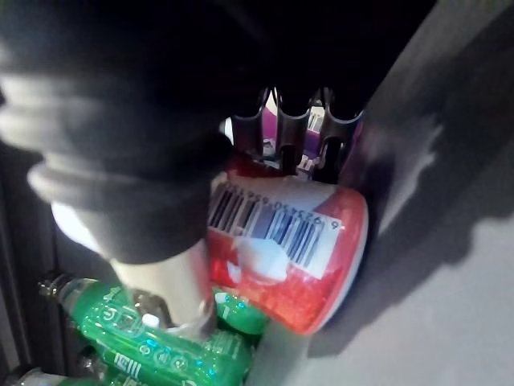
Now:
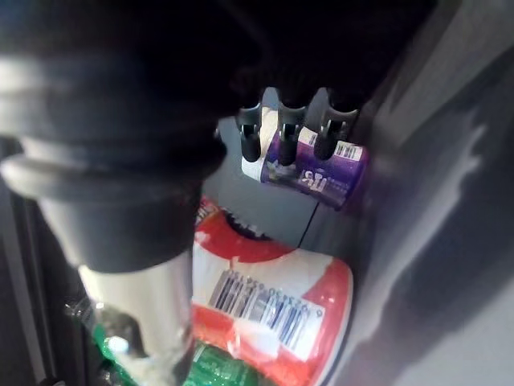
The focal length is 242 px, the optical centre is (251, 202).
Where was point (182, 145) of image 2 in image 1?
on the gripper
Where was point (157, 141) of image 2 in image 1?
on the gripper
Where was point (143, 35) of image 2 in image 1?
on the gripper
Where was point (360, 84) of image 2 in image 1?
on the gripper
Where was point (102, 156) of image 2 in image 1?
on the gripper
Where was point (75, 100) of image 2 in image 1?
on the gripper
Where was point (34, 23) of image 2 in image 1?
on the gripper
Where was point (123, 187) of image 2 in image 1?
on the gripper
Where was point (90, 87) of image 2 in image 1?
on the gripper
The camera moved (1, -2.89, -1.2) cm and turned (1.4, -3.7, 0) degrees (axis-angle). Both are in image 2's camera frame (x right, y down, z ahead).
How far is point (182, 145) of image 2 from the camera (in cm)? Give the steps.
Match in image 1: it moves with the camera, so can't triangulate
Estimated depth ≈ 5.2 cm
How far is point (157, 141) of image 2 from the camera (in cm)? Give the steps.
Match in image 1: it moves with the camera, so can't triangulate
Estimated depth ≈ 4.8 cm
